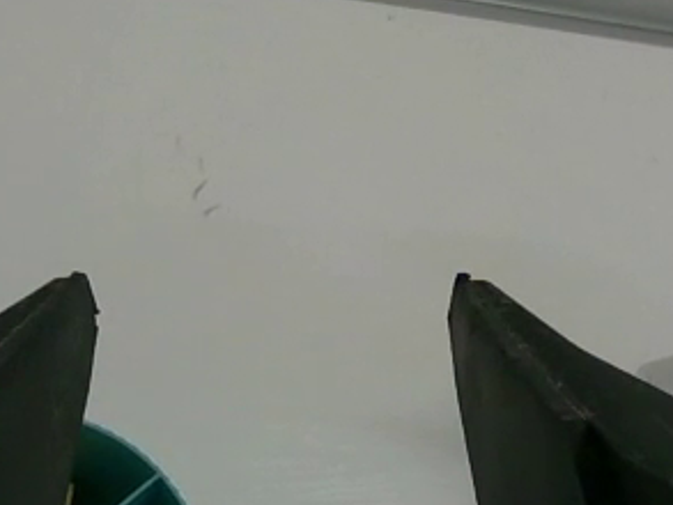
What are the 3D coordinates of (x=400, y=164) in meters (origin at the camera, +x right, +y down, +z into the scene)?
(0.043, -0.061, 0.615)

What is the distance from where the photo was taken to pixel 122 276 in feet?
1.652

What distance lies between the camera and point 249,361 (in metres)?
0.495

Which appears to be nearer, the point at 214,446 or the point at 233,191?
the point at 214,446

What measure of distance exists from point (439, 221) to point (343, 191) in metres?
0.066

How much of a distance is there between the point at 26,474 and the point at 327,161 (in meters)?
0.491

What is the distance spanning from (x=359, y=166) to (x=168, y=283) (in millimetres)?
163

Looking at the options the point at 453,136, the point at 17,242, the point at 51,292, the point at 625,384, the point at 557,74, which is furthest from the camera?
the point at 557,74

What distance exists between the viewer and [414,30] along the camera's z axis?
71.0 cm

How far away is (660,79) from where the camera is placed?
2.491 feet

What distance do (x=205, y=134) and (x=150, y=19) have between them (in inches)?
4.53

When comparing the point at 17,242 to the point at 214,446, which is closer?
the point at 214,446

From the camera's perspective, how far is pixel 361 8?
2.328 feet

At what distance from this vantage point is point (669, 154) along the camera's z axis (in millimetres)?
699

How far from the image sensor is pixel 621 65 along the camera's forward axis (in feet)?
2.482

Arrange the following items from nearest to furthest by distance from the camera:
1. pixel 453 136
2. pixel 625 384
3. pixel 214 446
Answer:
pixel 625 384
pixel 214 446
pixel 453 136

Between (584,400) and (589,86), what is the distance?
67.4cm

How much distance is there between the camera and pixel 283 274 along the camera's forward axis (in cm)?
53.5

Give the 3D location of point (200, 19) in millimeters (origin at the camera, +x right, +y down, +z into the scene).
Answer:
(-100, -172, 650)

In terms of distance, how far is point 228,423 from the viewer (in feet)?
1.541

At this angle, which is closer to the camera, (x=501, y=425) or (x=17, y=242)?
(x=501, y=425)

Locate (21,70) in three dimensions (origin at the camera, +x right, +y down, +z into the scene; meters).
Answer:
(-0.205, -0.119, 0.573)

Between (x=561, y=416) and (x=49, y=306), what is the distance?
0.247 ft
